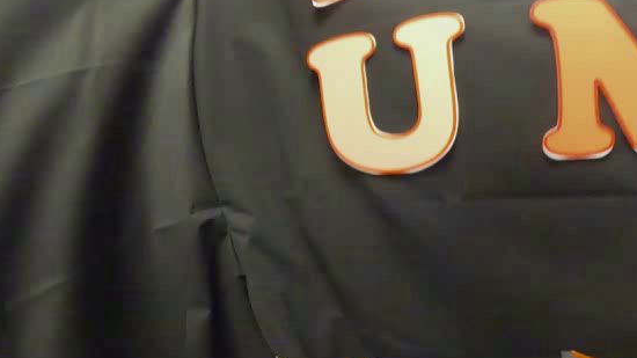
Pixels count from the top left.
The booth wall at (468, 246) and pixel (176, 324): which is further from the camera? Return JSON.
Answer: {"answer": "pixel (176, 324)"}
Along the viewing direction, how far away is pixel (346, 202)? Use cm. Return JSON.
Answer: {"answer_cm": 76.6}
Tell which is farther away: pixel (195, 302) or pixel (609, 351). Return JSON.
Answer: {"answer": "pixel (195, 302)"}
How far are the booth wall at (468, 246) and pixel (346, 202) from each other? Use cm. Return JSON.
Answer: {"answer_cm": 26.6}
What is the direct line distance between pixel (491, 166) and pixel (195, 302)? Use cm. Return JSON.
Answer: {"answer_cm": 70.7}
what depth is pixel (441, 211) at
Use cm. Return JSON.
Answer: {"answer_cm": 64.8}
